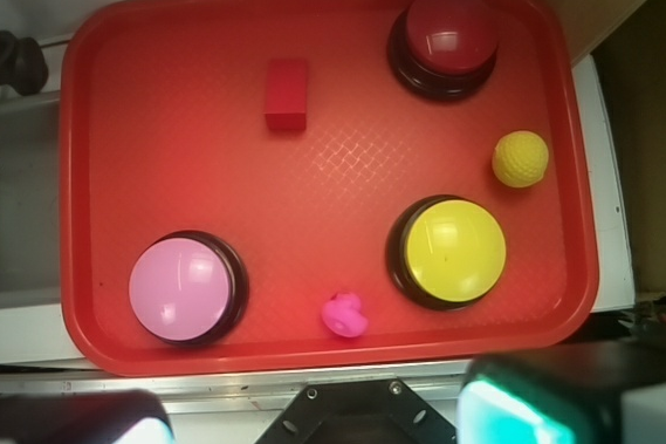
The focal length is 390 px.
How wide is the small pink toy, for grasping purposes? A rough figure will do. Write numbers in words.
three centimetres

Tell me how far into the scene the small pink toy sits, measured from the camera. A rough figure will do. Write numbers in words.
twenty-seven centimetres

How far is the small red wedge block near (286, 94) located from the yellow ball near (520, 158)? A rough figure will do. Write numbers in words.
seventeen centimetres

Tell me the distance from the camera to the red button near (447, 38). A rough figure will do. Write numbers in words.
twenty-six centimetres

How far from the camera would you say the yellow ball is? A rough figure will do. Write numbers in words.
twenty-six centimetres

